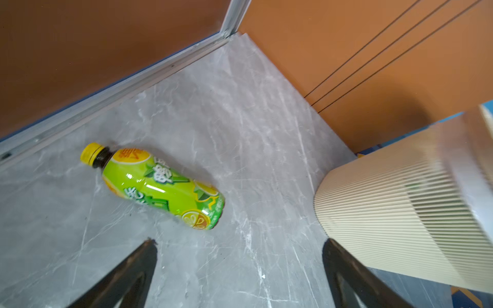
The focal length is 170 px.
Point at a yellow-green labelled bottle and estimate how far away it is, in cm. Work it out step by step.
Position in the image: (139, 176)
Edge pixels: (82, 152), (221, 211)
Size in pixels = √((221 − 82)² + (211 − 152)²) = 151 px
True size ≈ 20.5 cm
Distance = focal length × true size ÷ size in pixels = 170 × 20.5 ÷ 151 = 23.1 cm
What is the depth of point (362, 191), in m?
0.351
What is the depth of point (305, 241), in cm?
39.7
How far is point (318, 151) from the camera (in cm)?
53.8
